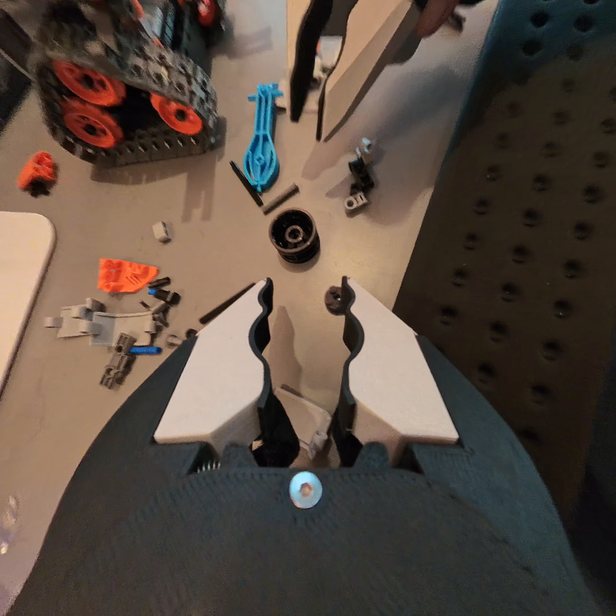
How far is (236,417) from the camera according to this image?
66mm

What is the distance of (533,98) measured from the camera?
5.97 inches

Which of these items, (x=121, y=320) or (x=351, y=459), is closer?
(x=351, y=459)

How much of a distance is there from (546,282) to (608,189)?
6.0 centimetres

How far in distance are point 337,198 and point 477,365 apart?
0.443 ft

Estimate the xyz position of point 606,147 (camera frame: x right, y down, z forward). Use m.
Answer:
(0.159, -0.085, 0.139)

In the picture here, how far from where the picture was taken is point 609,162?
0.451 ft

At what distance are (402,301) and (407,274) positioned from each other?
0.018 m

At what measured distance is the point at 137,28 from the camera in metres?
0.168

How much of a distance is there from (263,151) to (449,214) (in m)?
0.140

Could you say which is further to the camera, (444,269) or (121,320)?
(121,320)

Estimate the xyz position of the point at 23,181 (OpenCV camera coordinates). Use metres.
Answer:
(-0.257, -0.115, 0.237)

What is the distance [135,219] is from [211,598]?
0.810 ft

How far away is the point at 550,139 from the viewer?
0.145m

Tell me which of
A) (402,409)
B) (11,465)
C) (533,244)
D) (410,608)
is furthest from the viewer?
(11,465)

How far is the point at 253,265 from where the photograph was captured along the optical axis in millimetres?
187

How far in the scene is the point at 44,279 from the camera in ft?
0.718

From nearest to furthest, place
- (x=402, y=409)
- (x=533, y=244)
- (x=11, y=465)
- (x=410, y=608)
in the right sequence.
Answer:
(x=410, y=608), (x=402, y=409), (x=533, y=244), (x=11, y=465)

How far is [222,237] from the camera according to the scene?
19.6 centimetres

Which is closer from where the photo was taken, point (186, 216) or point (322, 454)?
point (322, 454)

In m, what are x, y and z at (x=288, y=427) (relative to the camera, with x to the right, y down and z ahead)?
(-0.012, 0.071, 0.156)

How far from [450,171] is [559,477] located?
163 mm

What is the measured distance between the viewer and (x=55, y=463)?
0.182 metres
